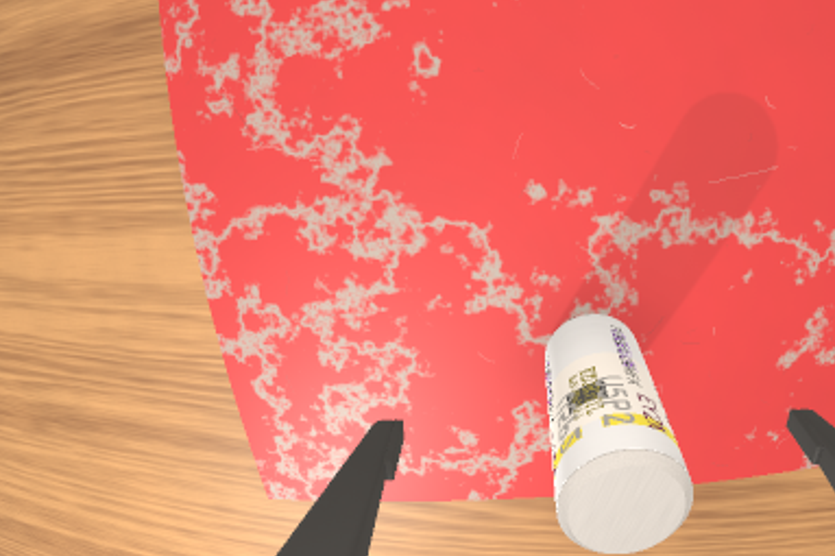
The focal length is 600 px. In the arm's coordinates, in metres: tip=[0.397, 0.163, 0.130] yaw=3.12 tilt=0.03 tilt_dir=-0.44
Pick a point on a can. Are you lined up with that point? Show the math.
Can: pixel (611, 441)
Going straight down, the gripper lands at: (556, 220)
Error right in the image ≈ 0.014 m
Error up in the image ≈ -0.052 m
Image right, in the arm's axes = (cos(yaw), sin(yaw)) = (cos(3.12), sin(3.12)) = (-1.000, 0.022)
Image up, in the arm's axes = (-sin(yaw), cos(yaw)) = (-0.022, -1.000)
Move = error right × image right + error up × image up = 0.014 × (-1.000, 0.022) + (-0.052) × (-0.022, -1.000) = (-0.013, 0.052) m
Target = tip + move = (0.397, 0.163) + (-0.013, 0.052) = (0.384, 0.215) m
Length of the move = √((-0.013)² + 0.052²) = 0.054 m
Lined up (within 0.02 m)? 0.054 ≥ 0.02, so no
